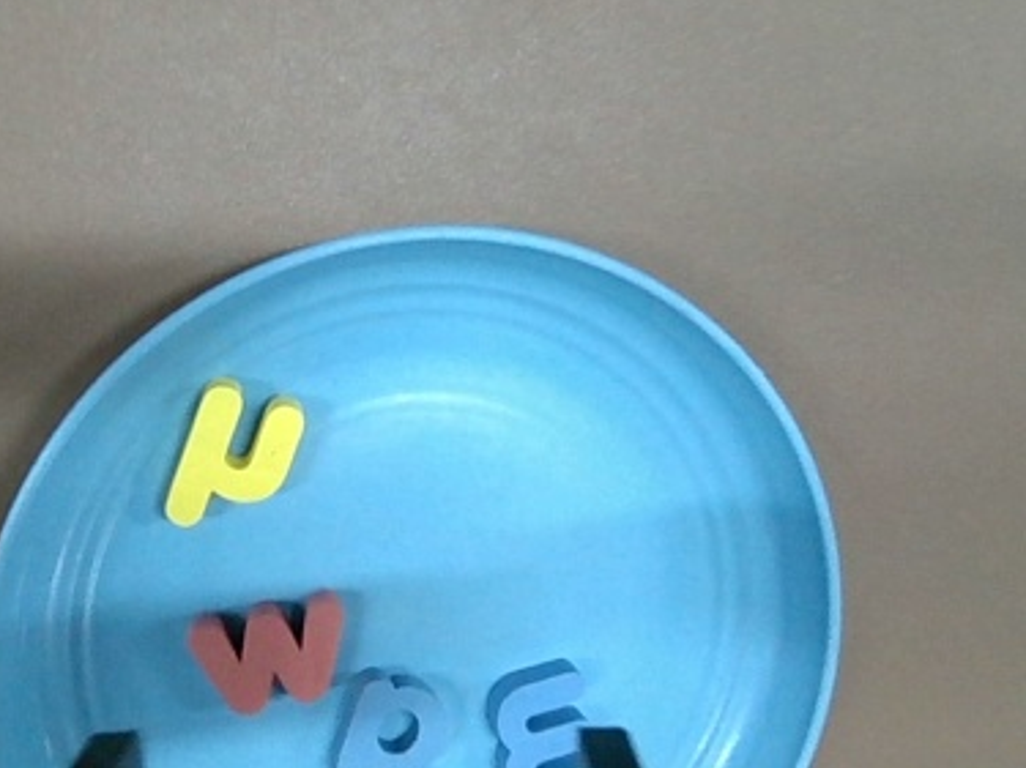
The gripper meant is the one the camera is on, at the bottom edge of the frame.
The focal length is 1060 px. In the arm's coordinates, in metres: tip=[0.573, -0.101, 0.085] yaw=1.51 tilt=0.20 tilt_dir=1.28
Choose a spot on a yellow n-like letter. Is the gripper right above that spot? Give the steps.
Yellow n-like letter: pixel (220, 455)
Going straight down, the gripper lands at: (308, 577)
Error right in the picture ≈ -0.019 m
Error up in the picture ≈ 0.032 m
Picture right, in the arm's axes = (cos(yaw), sin(yaw)) = (cos(1.51), sin(1.51)) = (0.061, 0.998)
Picture up, in the arm's axes = (-sin(yaw), cos(yaw)) = (-0.998, 0.061)
Move = error right · picture right + error up · picture up = -0.019 · (0.061, 0.998) + 0.032 · (-0.998, 0.061) = (-0.033, -0.017) m
Target = tip + move = (0.573, -0.101) + (-0.033, -0.017) = (0.540, -0.118) m
Length of the move = √((-0.033)² + (-0.017)²) = 0.037 m
Lined up (within 0.02 m)? 0.037 ≥ 0.02, so no
